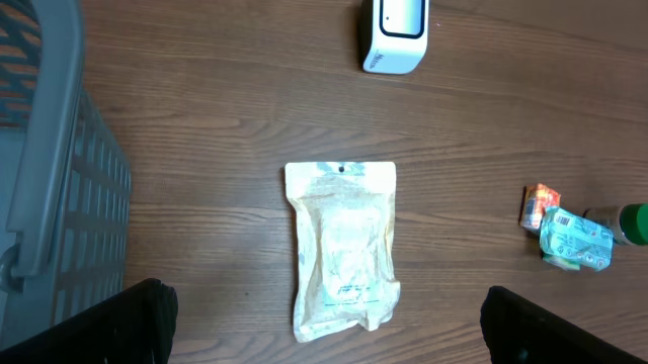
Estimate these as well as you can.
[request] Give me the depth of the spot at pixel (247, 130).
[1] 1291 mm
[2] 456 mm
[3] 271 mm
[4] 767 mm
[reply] 2
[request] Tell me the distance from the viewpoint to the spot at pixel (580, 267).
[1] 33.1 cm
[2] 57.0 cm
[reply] 2
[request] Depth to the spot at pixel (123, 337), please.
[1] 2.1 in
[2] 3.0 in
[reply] 2
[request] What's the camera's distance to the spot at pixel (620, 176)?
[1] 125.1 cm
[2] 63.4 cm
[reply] 2
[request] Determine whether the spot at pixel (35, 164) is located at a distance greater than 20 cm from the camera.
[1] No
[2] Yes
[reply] 1
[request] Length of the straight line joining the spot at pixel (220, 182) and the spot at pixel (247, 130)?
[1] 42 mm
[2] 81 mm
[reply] 2
